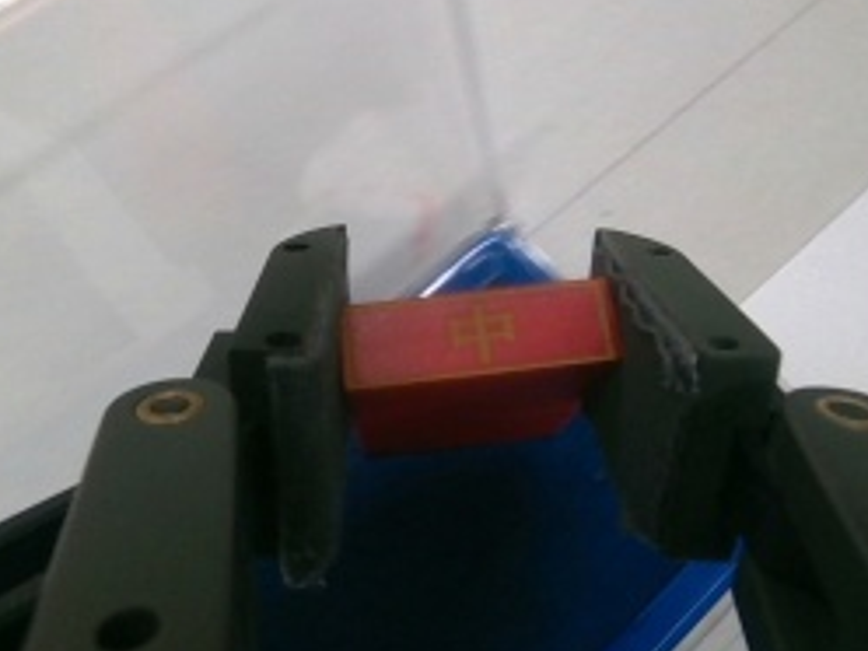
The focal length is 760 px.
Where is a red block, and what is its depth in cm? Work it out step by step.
Location: (470, 365)
Opposite edges: (349, 382), (616, 352)
Span in the image = sqrt((616 - 349)**2 + (382 - 352)**2) = 269 px
True span ~ 3.5 cm
Depth = focal length * true span / span in the image = 760 * 3.5 / 269 = 9.9 cm
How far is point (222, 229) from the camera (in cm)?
17.9
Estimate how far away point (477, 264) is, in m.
0.157
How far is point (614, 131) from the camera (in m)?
0.190
